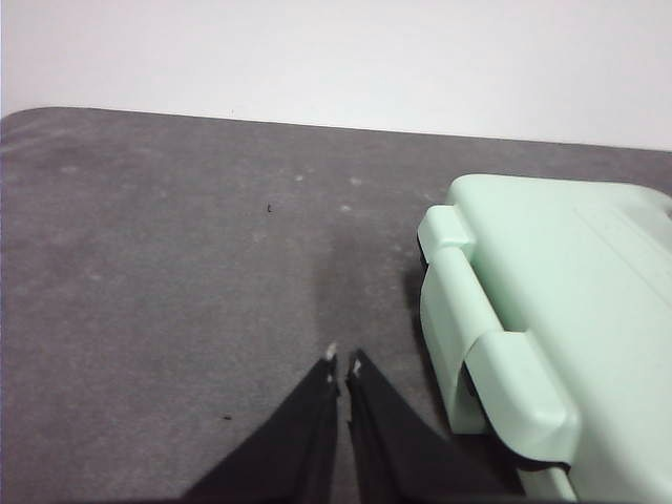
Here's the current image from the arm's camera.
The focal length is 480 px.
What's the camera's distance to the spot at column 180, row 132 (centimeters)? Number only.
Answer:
61.4
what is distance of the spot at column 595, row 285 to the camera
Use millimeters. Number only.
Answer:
233
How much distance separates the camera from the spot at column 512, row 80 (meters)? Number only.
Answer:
0.679
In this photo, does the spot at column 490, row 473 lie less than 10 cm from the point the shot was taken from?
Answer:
no
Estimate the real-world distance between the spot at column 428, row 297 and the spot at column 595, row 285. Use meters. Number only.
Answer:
0.088
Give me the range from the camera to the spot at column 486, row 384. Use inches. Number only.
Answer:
7.8
